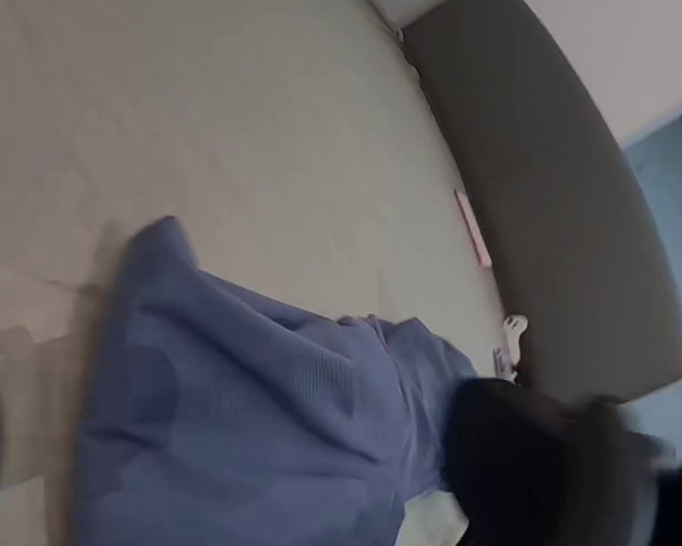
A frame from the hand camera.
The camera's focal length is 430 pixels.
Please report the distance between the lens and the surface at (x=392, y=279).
approx. 0.476 m

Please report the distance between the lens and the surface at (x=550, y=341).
approx. 1.131 m

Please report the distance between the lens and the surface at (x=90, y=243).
approx. 0.163 m

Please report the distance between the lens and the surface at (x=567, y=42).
approx. 1.241 m

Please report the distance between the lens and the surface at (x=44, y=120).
approx. 0.151 m

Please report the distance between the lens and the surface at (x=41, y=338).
approx. 0.133 m

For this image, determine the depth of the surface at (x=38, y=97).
approx. 0.150 m

